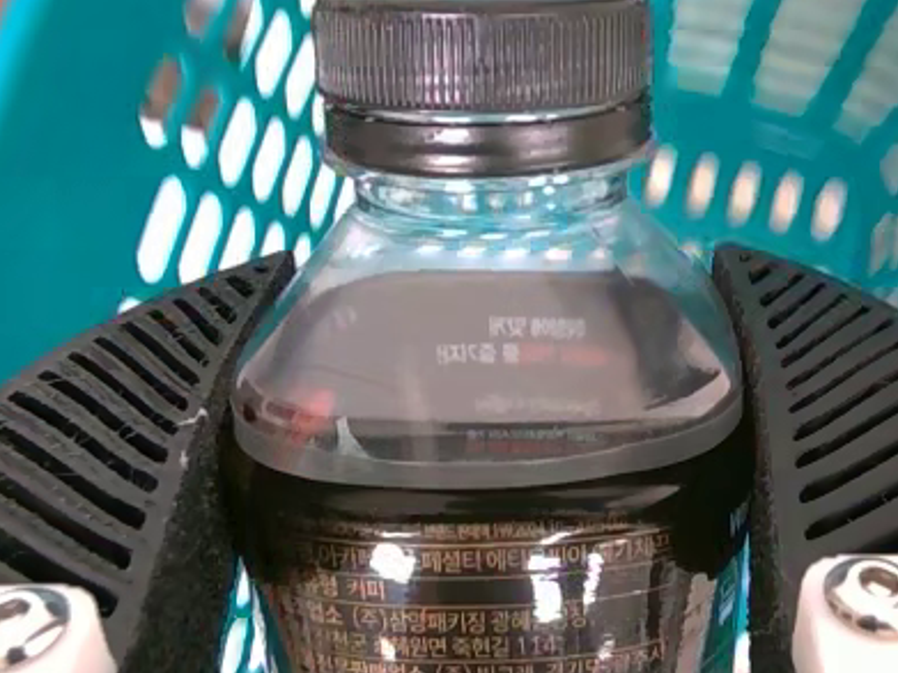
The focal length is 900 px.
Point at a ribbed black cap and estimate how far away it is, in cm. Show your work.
Location: (416, 56)
Edges: (318, 76), (648, 76)
Apparent span = 648 - 318 = 330 px
Real span ~ 3.6 cm
Depth = focal length * real span / apparent span = 900 * 3.6 / 330 = 9.8 cm
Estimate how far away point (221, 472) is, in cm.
9.7
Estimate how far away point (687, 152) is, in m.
0.310
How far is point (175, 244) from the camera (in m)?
0.236
